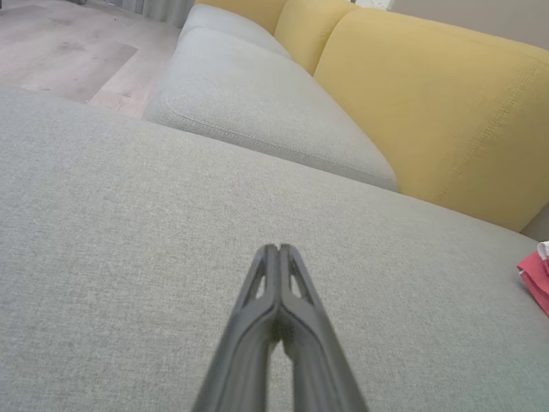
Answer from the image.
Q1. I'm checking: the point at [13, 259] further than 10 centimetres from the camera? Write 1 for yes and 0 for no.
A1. 1

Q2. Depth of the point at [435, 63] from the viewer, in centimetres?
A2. 81.5

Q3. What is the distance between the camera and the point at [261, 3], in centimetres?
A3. 258.7

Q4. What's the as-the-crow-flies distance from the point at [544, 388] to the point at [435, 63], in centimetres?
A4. 75.5

